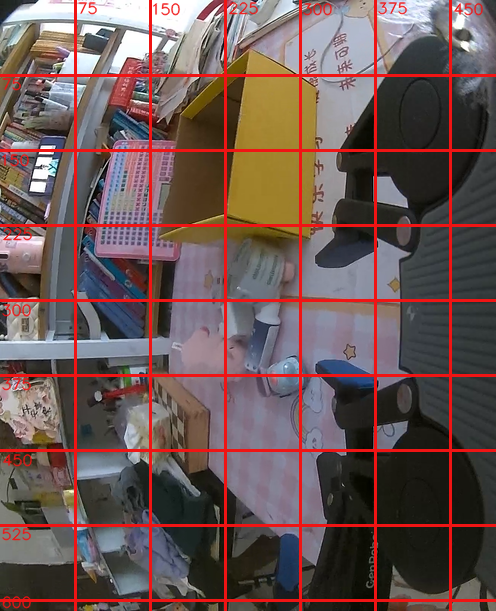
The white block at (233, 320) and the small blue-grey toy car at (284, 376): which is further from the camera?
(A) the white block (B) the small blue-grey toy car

A

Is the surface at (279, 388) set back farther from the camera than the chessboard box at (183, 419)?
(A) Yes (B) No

B

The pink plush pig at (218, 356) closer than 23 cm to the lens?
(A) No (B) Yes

A

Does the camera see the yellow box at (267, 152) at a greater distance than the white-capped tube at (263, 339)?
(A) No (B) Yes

A

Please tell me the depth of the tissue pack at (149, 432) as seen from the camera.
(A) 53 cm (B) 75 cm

A

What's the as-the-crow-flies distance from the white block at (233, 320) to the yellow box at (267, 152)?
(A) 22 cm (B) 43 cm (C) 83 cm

A

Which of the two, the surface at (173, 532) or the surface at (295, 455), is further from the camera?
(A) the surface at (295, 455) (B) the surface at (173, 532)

B

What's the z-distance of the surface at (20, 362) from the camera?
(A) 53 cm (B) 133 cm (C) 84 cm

A

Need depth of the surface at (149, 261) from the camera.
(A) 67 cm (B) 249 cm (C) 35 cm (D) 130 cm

A

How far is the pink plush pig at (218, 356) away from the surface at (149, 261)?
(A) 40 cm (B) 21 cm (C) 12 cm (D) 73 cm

A

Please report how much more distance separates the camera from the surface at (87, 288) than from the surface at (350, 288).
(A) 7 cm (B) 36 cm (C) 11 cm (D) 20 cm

B

